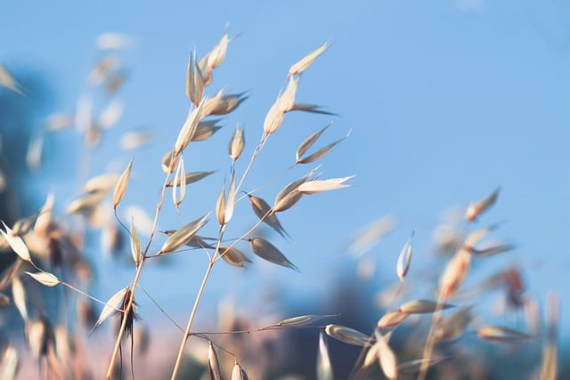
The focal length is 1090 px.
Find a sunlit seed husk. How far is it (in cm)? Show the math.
Location: (303, 320)
Edge pixels: (277, 325), (336, 315)
Apparent span = √((336 − 277)² + (325 − 315)²) = 60 px
Physical span ≈ 2.4 cm
Distance from the camera = focal length × physical span / apparent span = 1090 × 2.4 / 60 = 43.6 cm
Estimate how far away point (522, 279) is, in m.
0.512
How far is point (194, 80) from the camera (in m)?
0.451
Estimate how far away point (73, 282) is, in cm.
57.3
